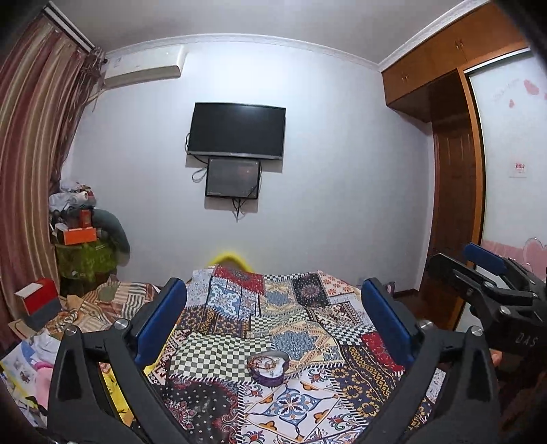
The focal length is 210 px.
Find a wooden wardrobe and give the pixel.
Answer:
(455, 205)

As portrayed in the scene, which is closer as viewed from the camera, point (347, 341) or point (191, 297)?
point (347, 341)

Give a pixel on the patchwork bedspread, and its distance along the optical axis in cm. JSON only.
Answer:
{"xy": [297, 314], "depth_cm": 67.9}

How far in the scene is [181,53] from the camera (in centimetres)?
124.4

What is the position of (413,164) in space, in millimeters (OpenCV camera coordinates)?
(1453, -582, 1797)

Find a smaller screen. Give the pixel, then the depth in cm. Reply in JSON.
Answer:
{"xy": [232, 177], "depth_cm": 149.0}

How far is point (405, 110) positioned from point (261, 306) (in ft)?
7.323

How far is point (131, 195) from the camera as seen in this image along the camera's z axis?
1.430 meters

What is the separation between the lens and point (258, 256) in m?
1.658

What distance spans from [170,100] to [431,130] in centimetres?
268.0

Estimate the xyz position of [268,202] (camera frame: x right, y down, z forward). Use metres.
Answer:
(-0.044, -0.137, 1.623)

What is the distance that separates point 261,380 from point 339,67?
229.9 cm

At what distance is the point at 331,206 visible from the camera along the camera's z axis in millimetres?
1704

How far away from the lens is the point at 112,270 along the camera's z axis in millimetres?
1389

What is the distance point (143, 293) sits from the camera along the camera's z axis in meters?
0.920

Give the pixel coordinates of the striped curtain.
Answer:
[27,171]

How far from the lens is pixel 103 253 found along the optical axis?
1.223 meters

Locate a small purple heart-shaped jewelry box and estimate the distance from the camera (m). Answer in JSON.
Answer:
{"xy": [268, 369], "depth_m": 0.386}

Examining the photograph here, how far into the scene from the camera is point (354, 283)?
1.831m

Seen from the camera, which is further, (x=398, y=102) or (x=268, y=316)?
(x=398, y=102)

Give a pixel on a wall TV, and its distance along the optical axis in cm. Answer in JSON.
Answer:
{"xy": [237, 131], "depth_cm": 145.7}

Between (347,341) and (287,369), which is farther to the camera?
(347,341)

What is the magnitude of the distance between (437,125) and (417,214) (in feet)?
3.480
